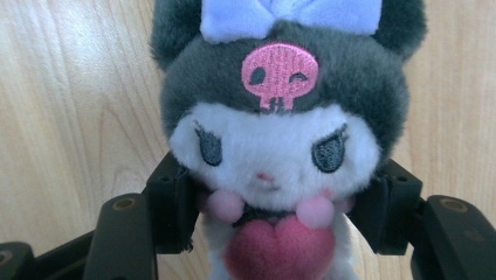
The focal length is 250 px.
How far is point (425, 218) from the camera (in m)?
0.07
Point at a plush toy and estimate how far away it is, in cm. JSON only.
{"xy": [284, 98], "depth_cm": 6.5}
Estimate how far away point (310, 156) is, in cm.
6.9
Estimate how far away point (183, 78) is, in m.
0.07
